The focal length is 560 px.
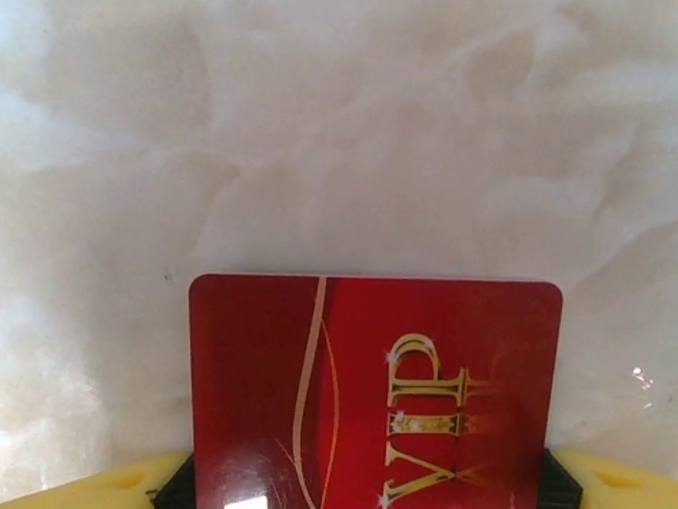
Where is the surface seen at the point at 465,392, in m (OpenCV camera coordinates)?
(0.019, 0.020, 0.082)

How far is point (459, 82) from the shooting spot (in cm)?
7.4

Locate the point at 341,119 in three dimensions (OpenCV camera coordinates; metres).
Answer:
(0.000, -0.018, 0.076)

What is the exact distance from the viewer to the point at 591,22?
2.80 inches

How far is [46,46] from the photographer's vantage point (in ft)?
0.250

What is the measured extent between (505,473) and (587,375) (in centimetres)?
2.0

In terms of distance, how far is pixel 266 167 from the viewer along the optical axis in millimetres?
79

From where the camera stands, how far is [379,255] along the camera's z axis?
0.266 ft

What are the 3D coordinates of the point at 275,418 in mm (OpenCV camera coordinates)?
(-9, 24, 83)

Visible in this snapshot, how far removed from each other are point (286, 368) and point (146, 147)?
36 mm

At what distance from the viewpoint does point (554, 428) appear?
0.286 feet

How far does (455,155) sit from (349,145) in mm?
15

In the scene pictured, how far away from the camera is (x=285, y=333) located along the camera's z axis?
8.0 cm

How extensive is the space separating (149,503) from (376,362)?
36 millimetres

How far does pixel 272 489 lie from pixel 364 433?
0.055 feet

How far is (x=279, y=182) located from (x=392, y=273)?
2.1cm

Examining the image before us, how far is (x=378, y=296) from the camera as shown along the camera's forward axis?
0.079m

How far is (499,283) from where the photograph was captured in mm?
80
